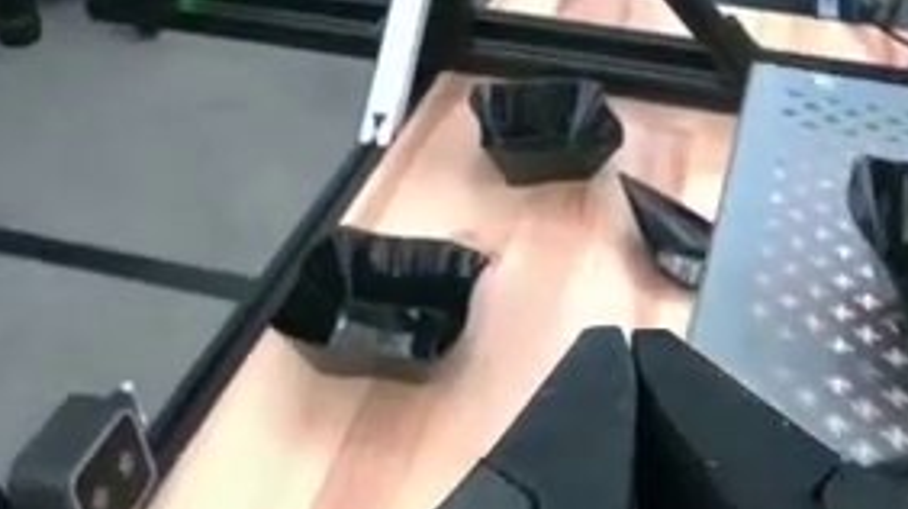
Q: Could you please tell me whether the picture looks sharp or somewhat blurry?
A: Somewhat blurry
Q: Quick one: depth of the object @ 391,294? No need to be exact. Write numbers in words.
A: Fifty-three centimetres
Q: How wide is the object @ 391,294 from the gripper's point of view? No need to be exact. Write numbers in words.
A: Nine centimetres
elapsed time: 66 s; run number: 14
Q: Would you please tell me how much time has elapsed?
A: 66 s
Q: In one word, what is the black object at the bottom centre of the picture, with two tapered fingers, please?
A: Gripper
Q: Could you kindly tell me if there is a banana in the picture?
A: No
